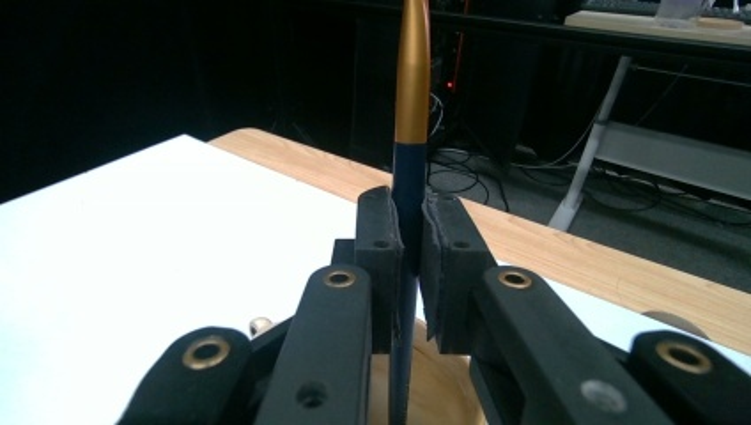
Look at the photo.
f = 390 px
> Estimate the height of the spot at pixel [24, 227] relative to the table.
roughly 0.0 cm
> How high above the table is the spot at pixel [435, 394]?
roughly 5.2 cm
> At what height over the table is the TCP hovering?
roughly 13.9 cm
